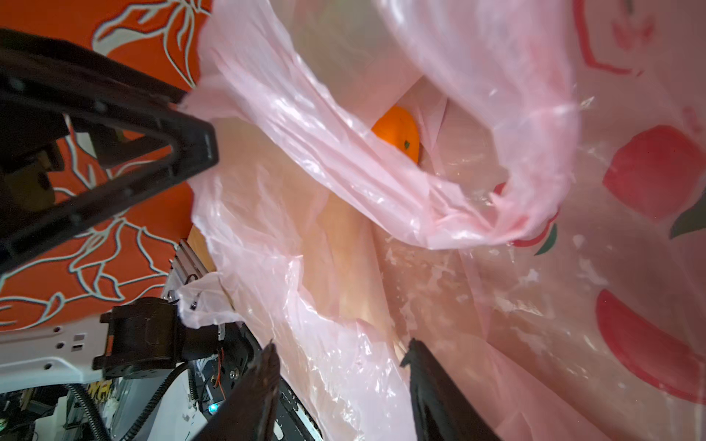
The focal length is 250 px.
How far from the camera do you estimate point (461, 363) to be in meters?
0.195

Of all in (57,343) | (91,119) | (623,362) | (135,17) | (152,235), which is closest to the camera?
(91,119)

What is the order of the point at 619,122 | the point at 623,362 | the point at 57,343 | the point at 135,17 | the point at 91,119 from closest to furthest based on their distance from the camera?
the point at 91,119, the point at 623,362, the point at 619,122, the point at 57,343, the point at 135,17

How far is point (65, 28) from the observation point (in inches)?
16.34

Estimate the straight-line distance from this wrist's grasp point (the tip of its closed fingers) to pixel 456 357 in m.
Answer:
0.150

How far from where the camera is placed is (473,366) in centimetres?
19.0

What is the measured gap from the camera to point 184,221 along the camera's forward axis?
62.0 cm

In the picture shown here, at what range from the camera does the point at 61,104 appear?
0.231 feet

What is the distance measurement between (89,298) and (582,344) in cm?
80.1

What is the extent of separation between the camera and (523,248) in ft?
0.617

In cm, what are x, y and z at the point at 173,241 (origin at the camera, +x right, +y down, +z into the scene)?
(-42.7, 6.6, 61.4)

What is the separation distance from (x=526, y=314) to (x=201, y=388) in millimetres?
469

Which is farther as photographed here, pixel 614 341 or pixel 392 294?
pixel 392 294

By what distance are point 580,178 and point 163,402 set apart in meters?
0.688

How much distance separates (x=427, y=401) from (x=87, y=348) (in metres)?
0.388

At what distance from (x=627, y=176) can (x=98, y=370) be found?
51.2cm

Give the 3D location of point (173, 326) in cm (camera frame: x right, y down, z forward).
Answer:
(-23.4, 14.4, 33.6)

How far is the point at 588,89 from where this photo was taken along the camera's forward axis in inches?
7.27

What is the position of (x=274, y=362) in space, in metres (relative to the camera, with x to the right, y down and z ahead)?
(-0.024, 0.048, 0.086)

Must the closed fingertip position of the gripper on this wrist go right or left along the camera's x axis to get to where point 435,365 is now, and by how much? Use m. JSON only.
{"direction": "right", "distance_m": 0.030}

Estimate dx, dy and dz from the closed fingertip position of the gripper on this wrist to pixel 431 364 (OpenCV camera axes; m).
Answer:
(0.029, -0.006, -0.016)

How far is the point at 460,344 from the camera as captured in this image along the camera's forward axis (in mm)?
199

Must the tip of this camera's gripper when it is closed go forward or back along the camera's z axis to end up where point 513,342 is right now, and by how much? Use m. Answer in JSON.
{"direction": "forward", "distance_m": 0.085}

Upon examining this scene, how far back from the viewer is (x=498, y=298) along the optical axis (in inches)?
7.50

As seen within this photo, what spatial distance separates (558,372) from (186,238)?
0.719 m

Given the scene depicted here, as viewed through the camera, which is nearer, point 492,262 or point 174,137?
point 174,137

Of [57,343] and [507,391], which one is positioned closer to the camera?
[507,391]
